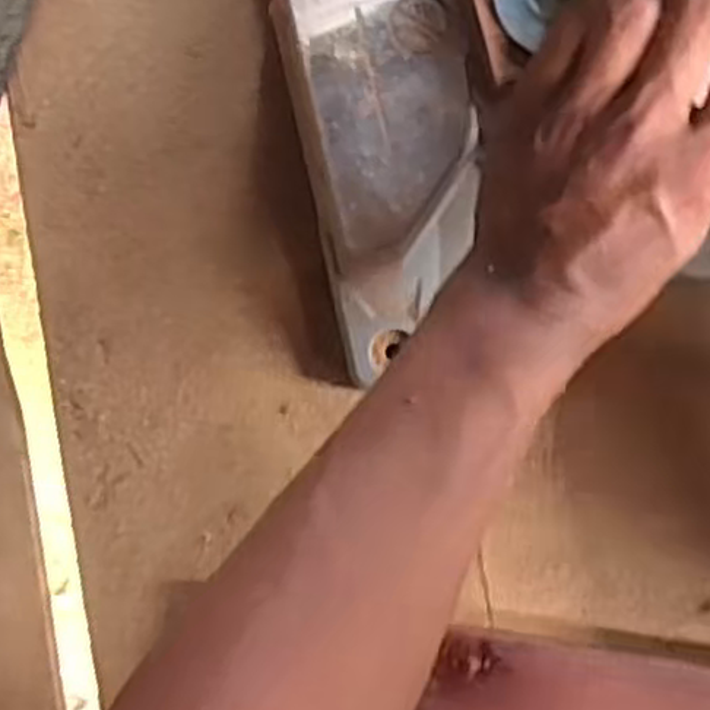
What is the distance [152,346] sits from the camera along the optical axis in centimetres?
50.1

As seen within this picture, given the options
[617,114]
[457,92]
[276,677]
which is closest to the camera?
[276,677]

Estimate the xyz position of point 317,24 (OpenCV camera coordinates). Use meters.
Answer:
(-0.016, -0.139, 0.424)

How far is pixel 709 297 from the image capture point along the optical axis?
1.589 ft

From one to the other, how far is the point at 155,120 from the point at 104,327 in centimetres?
10.6

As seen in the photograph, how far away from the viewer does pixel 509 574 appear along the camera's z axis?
19.61 inches

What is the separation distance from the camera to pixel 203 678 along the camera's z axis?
29.2cm

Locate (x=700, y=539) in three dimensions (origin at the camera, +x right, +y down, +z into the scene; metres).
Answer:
(0.158, 0.084, 0.494)

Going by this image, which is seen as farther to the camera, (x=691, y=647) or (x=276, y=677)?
(x=691, y=647)

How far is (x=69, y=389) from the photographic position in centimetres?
50.0

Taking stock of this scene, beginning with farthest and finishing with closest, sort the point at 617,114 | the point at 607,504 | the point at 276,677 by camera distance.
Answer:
the point at 607,504, the point at 617,114, the point at 276,677

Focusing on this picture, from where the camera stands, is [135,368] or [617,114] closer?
[617,114]

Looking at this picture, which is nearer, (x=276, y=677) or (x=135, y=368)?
(x=276, y=677)

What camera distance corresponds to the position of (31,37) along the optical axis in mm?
498

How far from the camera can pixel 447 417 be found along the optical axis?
1.174 feet

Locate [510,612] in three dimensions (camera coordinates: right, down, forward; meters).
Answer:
(0.072, 0.120, 0.499)

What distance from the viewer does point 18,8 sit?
1.622 ft

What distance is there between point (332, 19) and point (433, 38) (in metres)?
0.04

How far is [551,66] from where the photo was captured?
0.37 meters

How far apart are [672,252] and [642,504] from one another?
0.535 ft

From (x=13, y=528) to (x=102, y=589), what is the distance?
0.177ft

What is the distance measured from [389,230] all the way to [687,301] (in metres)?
0.15

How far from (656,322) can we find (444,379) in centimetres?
16.3
